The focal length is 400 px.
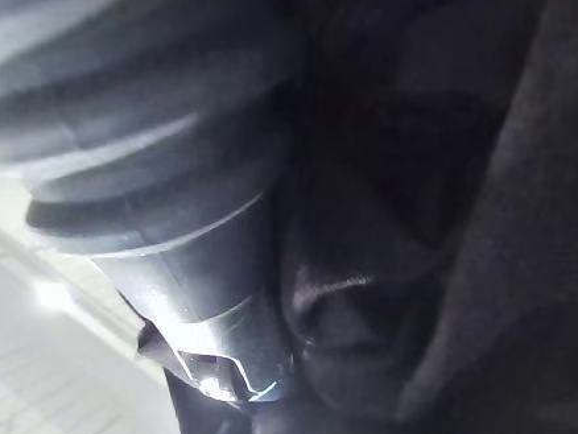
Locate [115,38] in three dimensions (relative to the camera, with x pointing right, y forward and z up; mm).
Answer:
(-28, 67, 29)

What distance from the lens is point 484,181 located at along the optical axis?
2.83 inches

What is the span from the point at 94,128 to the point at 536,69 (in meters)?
0.08

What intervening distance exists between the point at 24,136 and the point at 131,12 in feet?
0.09

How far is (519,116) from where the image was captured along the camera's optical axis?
0.239ft

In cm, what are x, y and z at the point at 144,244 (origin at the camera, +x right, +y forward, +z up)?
(-2.4, 6.6, -0.5)

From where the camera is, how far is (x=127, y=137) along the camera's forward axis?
2.63 inches

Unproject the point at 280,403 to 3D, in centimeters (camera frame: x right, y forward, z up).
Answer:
(-0.2, 7.6, -3.7)

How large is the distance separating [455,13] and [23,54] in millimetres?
76

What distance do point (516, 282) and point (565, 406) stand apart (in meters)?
0.02

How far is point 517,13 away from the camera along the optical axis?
0.255 ft

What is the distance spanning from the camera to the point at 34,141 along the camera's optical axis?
0.217 feet

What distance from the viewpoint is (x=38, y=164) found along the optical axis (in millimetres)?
68

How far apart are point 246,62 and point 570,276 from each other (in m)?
0.07

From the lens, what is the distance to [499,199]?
0.07 metres

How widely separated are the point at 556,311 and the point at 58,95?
0.301 ft

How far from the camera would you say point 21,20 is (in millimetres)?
63

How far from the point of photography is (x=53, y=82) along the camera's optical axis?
2.59 inches
